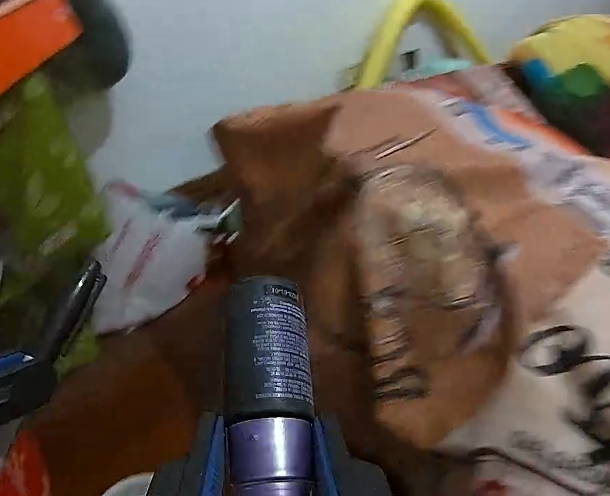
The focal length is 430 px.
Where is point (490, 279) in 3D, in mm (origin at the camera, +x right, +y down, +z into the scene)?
(154, 22, 336)

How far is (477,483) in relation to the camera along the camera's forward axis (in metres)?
0.269

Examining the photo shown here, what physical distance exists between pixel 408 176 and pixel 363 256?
0.086m

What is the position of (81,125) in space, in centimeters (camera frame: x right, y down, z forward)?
(-54.1, -32.7, 95.1)

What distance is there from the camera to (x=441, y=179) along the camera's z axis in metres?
0.382

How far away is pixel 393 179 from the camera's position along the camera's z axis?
14.28 inches

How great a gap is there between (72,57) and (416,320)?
0.781 m

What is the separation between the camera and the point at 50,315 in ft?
0.486

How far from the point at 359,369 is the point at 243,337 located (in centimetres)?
26.9

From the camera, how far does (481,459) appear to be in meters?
0.271

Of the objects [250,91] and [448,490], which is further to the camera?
[250,91]

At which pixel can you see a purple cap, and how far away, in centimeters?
[267, 427], 10.2 centimeters

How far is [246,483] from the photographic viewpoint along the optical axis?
0.097 meters

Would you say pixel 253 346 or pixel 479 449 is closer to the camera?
pixel 253 346

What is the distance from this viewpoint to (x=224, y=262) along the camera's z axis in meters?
1.056

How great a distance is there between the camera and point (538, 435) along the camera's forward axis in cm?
26.0

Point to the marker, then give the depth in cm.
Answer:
(71, 306), 15.2 cm

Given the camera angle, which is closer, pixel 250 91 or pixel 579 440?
pixel 579 440

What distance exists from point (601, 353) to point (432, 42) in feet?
4.392
